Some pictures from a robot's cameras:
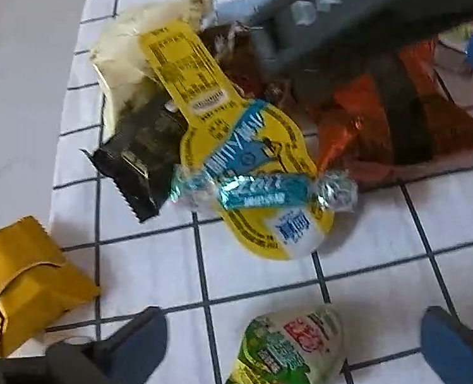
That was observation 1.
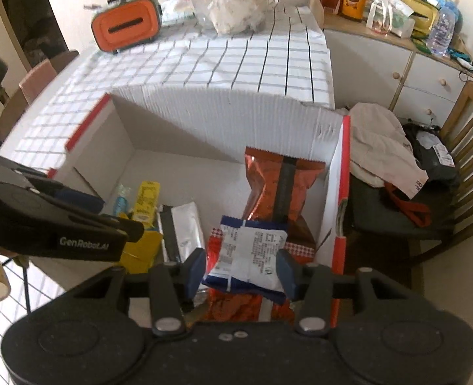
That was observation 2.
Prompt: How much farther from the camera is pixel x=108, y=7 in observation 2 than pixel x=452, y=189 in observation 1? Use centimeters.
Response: 24.4 cm.

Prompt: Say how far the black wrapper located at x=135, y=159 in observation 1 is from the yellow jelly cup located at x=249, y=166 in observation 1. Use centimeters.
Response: 5.0 cm.

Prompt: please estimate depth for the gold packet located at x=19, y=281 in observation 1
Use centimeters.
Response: 18.0 cm.

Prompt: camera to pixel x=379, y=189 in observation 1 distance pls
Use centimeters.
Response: 20.6 cm.

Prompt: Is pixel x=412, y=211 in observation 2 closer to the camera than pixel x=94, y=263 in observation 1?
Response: No.

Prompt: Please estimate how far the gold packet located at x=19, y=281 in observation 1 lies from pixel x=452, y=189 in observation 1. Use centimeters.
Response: 19.5 cm.

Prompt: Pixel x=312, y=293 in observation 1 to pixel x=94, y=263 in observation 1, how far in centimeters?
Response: 9.8 cm.

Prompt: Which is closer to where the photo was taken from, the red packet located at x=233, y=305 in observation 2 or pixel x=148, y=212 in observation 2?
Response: The red packet located at x=233, y=305 in observation 2.

